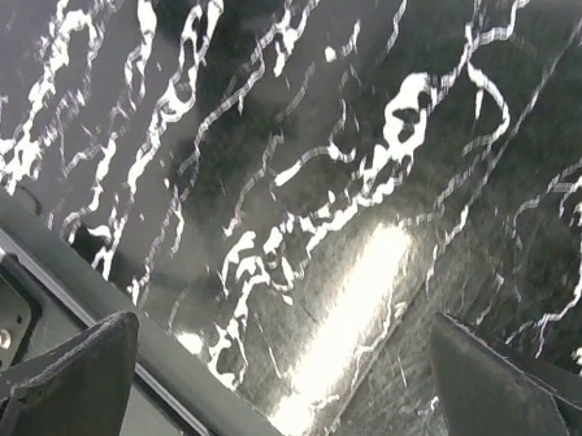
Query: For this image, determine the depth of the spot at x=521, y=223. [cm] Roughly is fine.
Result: 23cm
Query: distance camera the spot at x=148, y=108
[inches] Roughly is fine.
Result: 14in
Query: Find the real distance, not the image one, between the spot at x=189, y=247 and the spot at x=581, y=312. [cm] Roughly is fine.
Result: 22cm
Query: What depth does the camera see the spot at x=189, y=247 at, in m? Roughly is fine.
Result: 0.32m
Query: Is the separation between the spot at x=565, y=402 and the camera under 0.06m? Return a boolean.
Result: false
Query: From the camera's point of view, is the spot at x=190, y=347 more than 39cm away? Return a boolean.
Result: false
